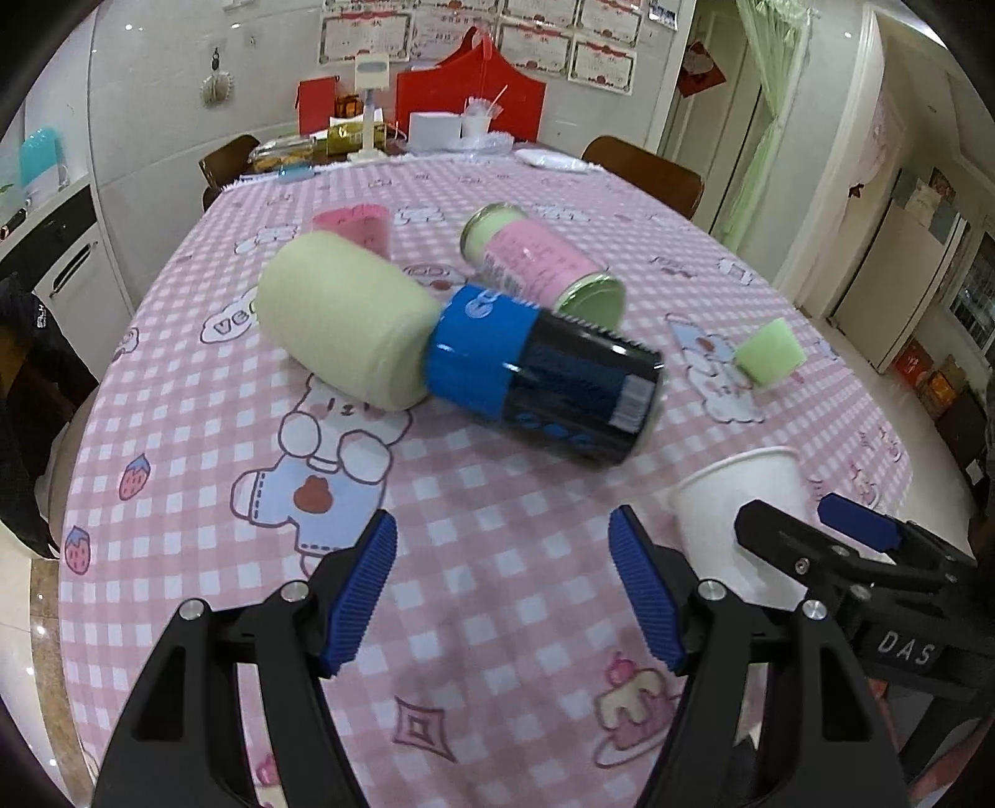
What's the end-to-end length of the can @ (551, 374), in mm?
I'd put the can @ (551, 374) at 111 millimetres.
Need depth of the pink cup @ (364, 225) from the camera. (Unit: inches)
The pink cup @ (364, 225) sits about 9.1 inches away.
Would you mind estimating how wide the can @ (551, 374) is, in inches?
roughly 2.3 inches
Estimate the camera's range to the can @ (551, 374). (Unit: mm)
It's roughly 168 millimetres from the lens.
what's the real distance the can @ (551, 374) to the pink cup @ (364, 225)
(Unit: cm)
That's roughly 17.6 centimetres.
